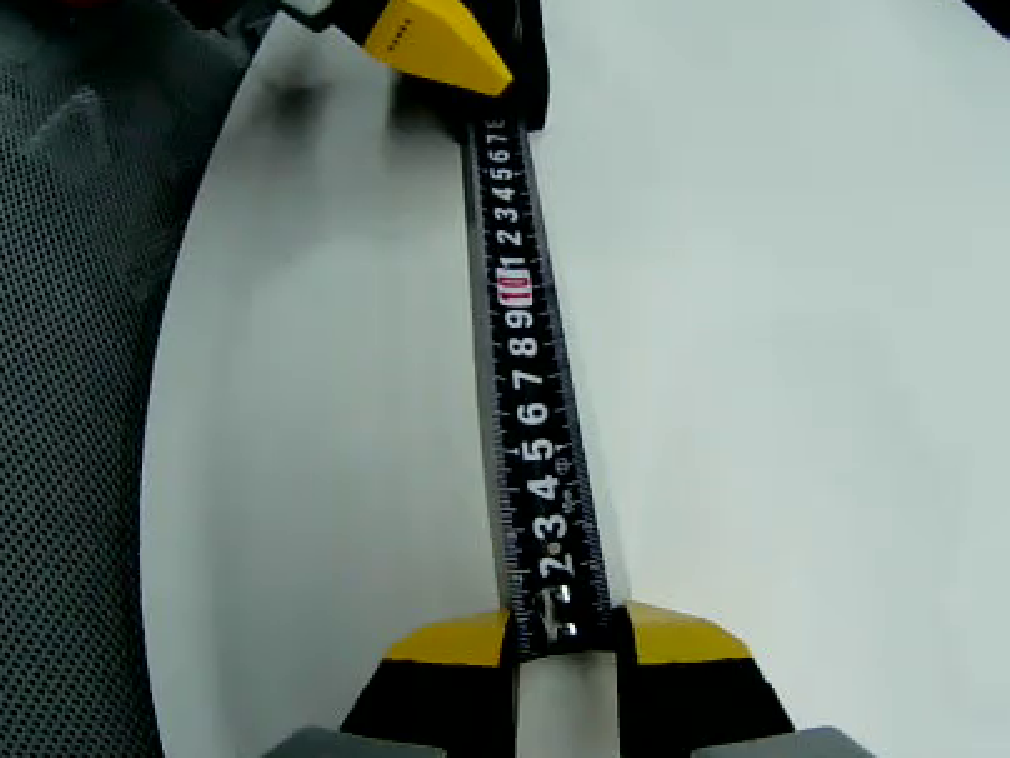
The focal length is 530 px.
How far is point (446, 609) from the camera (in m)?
0.13
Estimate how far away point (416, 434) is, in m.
0.15
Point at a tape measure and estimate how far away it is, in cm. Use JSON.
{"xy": [546, 529], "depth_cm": 12.2}
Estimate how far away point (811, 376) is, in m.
0.15
